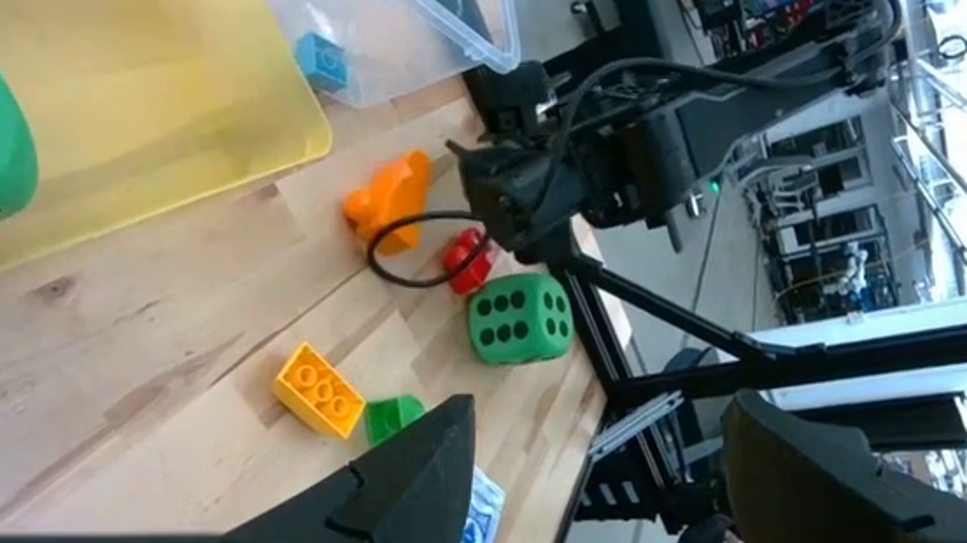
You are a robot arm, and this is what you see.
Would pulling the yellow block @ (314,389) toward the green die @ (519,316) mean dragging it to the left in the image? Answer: No
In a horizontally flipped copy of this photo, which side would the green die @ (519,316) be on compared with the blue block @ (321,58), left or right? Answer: Left
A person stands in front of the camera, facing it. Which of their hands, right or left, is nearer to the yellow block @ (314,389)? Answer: Right
